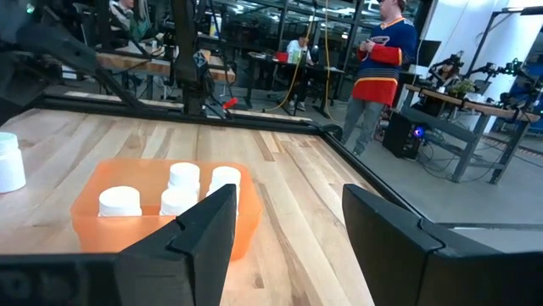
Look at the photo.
How far past the fingertips, in the pointing direction, is the white pill bottle? Use centimetres.
Answer: 22.6 cm
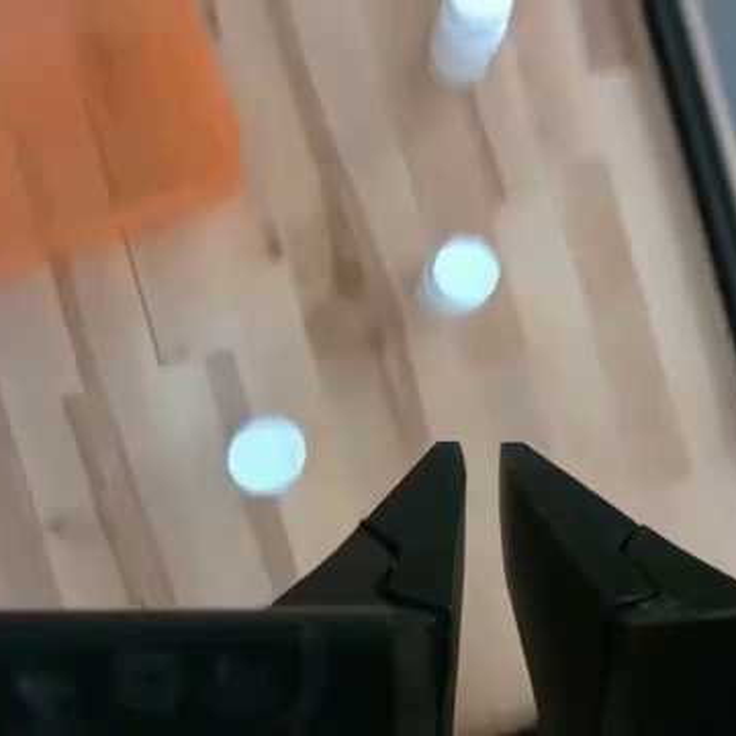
How far past the fingertips, in the pointing direction, is the bottle at (461, 64)? Use centimetres.
Answer: 34.4 cm
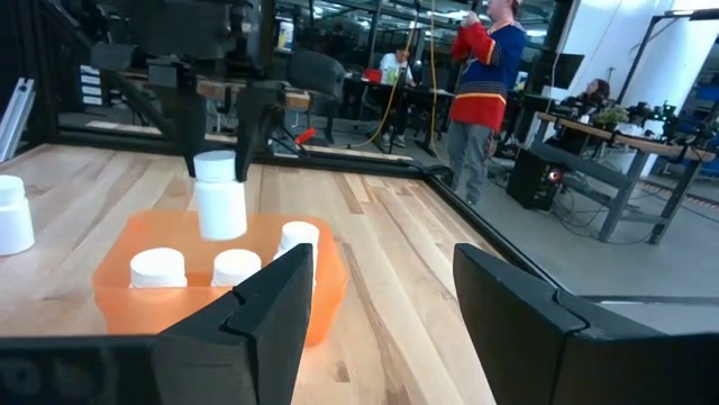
How far past the fingertips, in the pointing direction, is the bottle at (218, 189)? Use centimetres.
Answer: 18.6 cm
